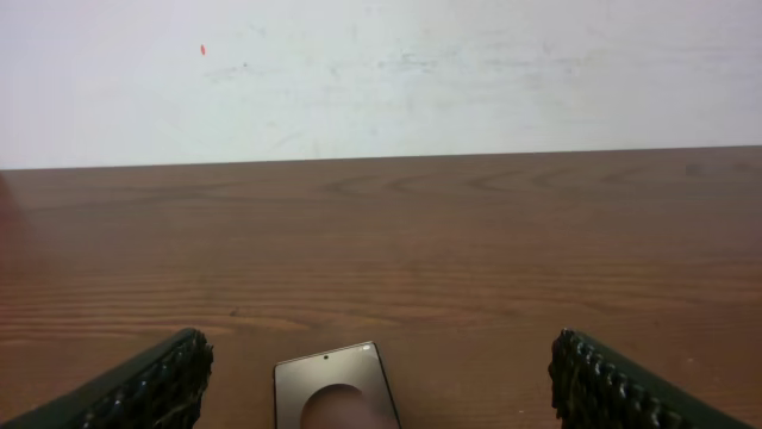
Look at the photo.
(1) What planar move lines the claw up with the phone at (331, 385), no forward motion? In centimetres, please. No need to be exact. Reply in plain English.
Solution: To center the phone at (331, 385) on the tool axis, the gripper moves 4 cm left and 15 cm down.
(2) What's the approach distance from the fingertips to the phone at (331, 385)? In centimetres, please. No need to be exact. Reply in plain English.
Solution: Projected onto the approach axis, the distance from the fingertips to the phone at (331, 385) comes to 12 cm.
